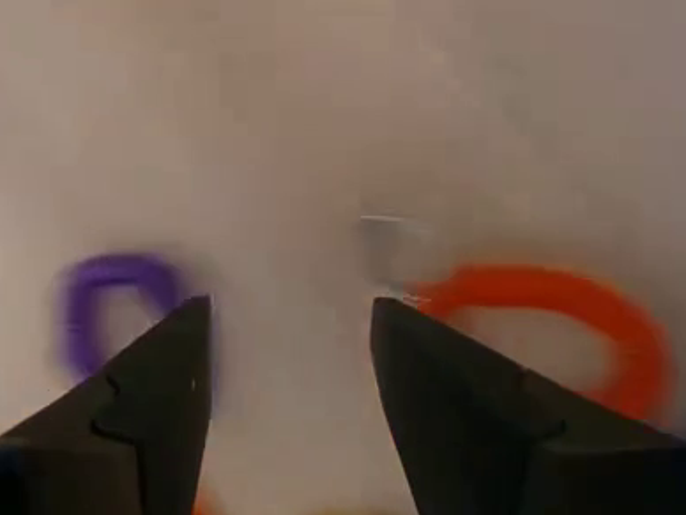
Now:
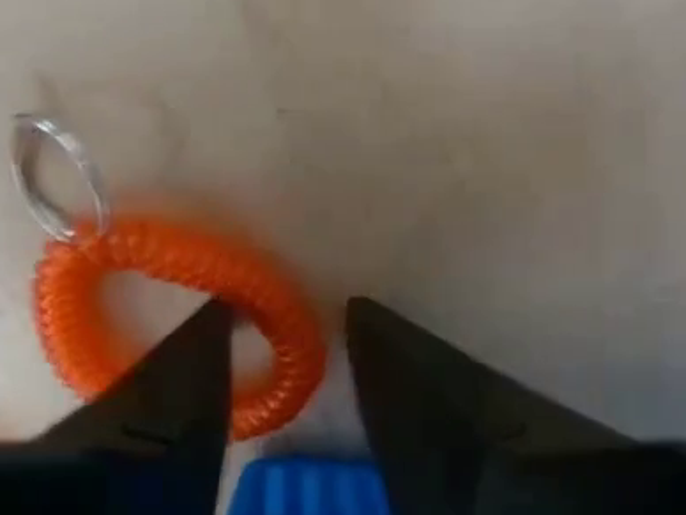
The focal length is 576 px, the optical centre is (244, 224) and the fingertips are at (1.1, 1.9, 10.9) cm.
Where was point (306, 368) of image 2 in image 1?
[649, 358]
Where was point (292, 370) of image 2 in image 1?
[640, 361]
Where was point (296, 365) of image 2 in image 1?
[641, 356]
